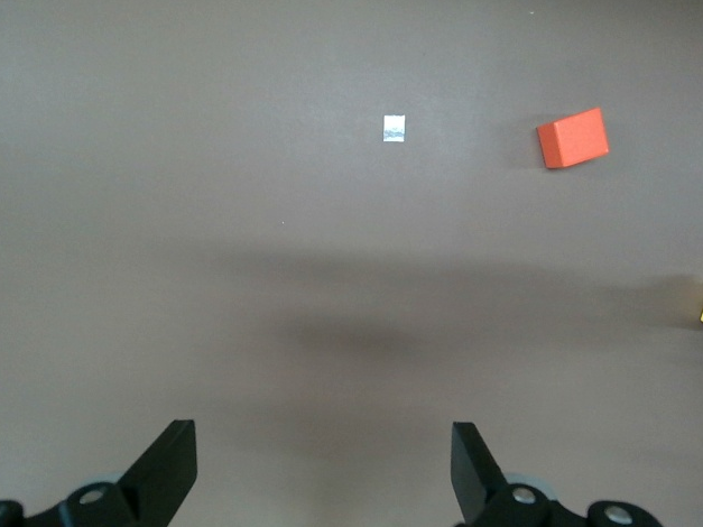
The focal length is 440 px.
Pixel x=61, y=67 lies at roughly 0.505 metres from the camera.
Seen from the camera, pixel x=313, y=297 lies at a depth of 0.550 metres.
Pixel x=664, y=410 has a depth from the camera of 0.562 metres.
